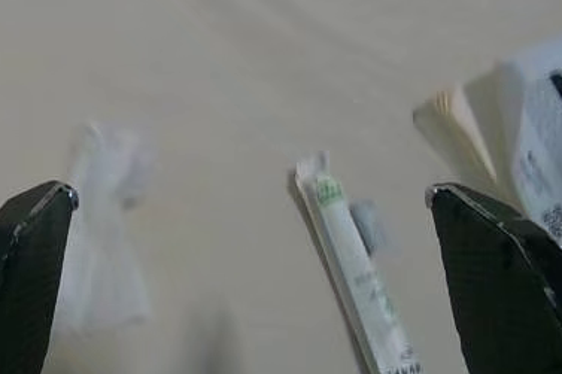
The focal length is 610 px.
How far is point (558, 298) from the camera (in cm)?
7.5
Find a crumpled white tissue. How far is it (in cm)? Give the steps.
Pixel: (102, 243)
Edges: (102, 328), (104, 124)
Size in pixels = sqrt((104 - 102)^2 + (328 - 124)^2) = 204 px
Actual size: about 10.6 cm
Depth = focal length * actual size / size in pixels = 610 * 10.6 / 204 = 31.7 cm
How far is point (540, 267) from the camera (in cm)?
7.9
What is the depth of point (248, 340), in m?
0.281
